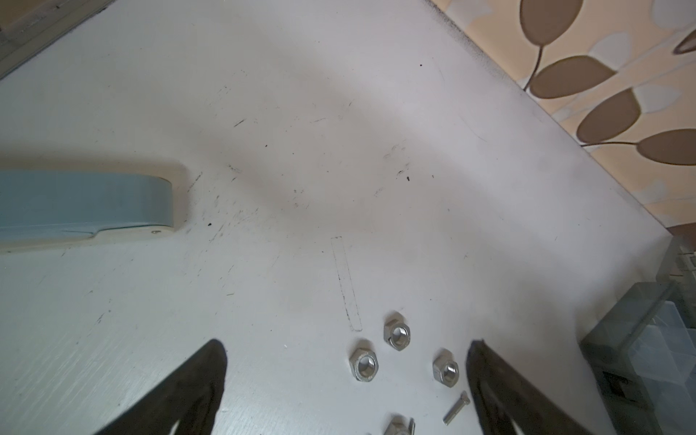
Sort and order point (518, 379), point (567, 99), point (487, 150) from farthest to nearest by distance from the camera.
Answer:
point (567, 99) > point (487, 150) > point (518, 379)

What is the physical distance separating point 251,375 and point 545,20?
1.880ft

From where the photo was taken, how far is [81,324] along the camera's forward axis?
0.573 ft

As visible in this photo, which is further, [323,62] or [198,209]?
[323,62]

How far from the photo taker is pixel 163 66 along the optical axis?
0.228m

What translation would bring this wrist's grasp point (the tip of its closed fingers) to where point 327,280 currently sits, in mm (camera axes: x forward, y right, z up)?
(147, -19, -8)

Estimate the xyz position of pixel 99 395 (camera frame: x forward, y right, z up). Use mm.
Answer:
(171, -175, -117)

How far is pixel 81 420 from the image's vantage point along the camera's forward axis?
0.543 ft

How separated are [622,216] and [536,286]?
292mm

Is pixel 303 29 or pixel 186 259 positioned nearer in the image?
pixel 186 259

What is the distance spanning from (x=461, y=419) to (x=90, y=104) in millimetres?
451

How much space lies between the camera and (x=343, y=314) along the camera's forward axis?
0.787 feet

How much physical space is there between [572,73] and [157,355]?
640 millimetres

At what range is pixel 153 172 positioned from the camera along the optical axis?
0.683ft

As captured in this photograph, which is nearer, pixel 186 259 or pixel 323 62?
pixel 186 259

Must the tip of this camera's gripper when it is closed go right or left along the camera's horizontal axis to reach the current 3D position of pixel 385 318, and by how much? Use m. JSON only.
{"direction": "right", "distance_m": 0.040}

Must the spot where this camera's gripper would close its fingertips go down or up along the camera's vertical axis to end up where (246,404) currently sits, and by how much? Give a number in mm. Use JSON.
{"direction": "down", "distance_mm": 93}

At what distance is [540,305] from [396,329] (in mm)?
230

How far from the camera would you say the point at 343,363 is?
231 millimetres

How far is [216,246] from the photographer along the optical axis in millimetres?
214

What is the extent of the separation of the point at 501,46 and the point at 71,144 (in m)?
0.573

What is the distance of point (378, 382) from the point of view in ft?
0.784

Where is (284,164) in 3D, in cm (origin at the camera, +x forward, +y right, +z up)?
(24.9, -6.5, 5.1)

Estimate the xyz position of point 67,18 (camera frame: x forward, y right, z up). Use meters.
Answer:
(0.209, -0.241, 0.160)

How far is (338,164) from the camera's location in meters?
0.270

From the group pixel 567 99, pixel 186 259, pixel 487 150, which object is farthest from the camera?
pixel 567 99

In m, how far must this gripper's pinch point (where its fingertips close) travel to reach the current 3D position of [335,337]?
0.150
